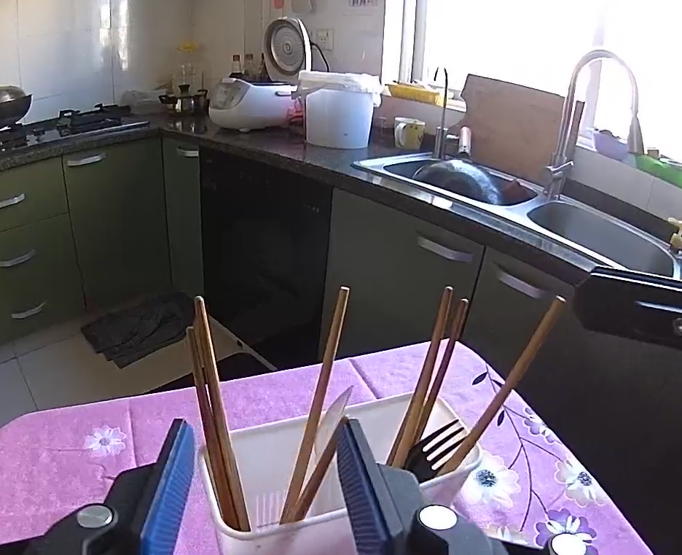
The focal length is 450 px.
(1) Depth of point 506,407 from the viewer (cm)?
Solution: 48.8 cm
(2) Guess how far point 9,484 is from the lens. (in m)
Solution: 0.294 m
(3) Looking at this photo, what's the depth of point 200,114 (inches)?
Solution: 68.7 in
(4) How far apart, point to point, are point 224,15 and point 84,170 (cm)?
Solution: 102.1 cm
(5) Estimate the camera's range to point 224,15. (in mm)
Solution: 1791 mm
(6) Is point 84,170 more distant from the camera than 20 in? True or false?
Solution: true
